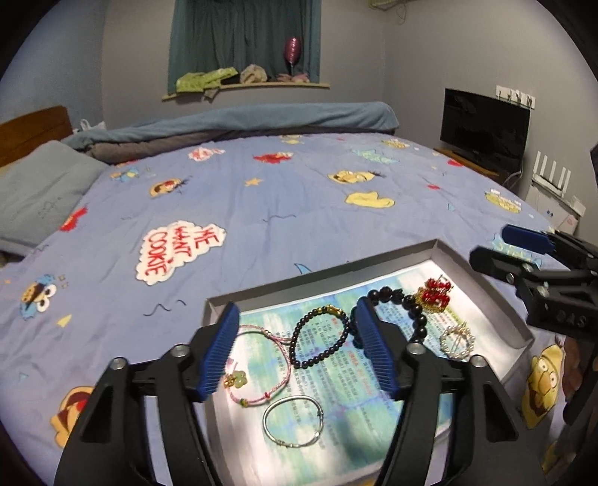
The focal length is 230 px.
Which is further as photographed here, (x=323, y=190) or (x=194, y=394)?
(x=323, y=190)

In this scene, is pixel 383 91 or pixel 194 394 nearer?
pixel 194 394

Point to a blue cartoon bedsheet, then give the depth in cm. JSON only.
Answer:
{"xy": [261, 209], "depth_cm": 41.7}

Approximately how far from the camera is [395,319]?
0.21 m

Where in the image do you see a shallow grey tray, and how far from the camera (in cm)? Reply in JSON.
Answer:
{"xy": [321, 279], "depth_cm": 24.0}

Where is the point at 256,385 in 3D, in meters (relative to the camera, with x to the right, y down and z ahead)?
(-0.036, 0.117, 0.167)

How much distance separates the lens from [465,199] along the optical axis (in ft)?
1.51

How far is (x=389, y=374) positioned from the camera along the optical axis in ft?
0.22

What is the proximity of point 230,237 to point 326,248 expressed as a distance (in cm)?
14.7

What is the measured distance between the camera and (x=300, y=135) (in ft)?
3.34

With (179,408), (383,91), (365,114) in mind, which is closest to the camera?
(179,408)

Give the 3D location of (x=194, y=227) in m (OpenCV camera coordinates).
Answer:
(-0.183, -0.035, 0.372)

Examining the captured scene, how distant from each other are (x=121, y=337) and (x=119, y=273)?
0.12 metres

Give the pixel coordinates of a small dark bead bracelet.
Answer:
[320, 336]

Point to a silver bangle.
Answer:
[293,420]

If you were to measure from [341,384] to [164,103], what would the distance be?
92.28 inches

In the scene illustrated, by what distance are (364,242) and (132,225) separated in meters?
0.44

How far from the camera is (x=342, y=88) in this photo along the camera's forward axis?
1.94 meters

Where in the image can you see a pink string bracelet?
(267, 368)

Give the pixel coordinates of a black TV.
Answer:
(484, 128)

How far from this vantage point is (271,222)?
14.79 inches

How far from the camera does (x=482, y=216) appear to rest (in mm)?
391

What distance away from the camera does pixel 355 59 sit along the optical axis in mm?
1749
